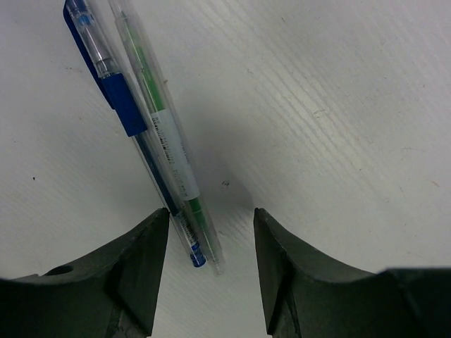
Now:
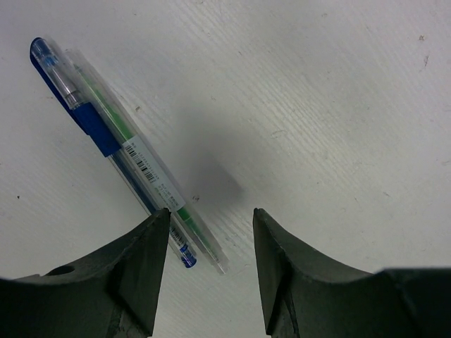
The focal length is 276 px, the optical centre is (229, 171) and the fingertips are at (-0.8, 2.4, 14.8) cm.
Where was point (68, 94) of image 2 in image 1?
[99, 60]
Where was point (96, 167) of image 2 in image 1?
[116, 148]
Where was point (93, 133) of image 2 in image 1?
[120, 108]
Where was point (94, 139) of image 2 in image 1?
[119, 114]
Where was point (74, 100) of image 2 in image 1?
[105, 68]
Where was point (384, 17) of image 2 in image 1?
out of view
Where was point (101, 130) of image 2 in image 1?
[129, 106]
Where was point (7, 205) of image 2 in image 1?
[21, 187]
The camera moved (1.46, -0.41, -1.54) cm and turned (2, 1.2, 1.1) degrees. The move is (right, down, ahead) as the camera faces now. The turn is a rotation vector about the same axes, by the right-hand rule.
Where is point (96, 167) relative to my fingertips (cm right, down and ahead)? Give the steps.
Same point in image 1: (116, 148)
Lens distortion: small
Without the rotation = (116, 148) rotated by (-2, -1.2, -1.1) degrees = (109, 160)
Disparity in x = 109 − 96 = 13 px
Pixels from centre = 109 − 229 = -120 px
Depth = (focal length × move right − pixels from centre × move ahead) ÷ disparity = (276 × 1.46 − (-120) × (-1.54)) ÷ 13 = (402.96 − 184.8) ÷ 13 = 218.16 ÷ 13 = 16.8 cm
Right of the camera = (x − centre x) × depth ÷ focal length = (96 − 229) × 16.8 ÷ 276 = -8.1 cm
Down from the camera = (y − centre y) × depth ÷ focal length = (167 − 171) × 16.8 ÷ 276 = -0.2 cm
Offset = (right, down, depth) − fingertips = (-8.1, -0.2, 16.8) − (-0.8, 2.4, 14.8) = (-7.3, -2.6, 2.0) cm
Would the fingertips close on that exact spot? no
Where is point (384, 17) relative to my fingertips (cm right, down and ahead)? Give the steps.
Same point in image 1: out of view, so can't triangulate
Depth by eye ≈ 14.4 cm
Right of the camera = (x − centre x) × depth ÷ focal length = (384 − 229) × 14.4 ÷ 276 = 8.1 cm
Down from the camera = (y − centre y) × depth ÷ focal length = (17 − 171) × 14.4 ÷ 276 = -8.0 cm
Offset = (right, down, depth) − fingertips = (8.1, -8.0, 14.4) − (-0.8, 2.4, 14.8) = (8.9, -10.4, -0.4) cm
Would the fingertips close on that exact spot? no
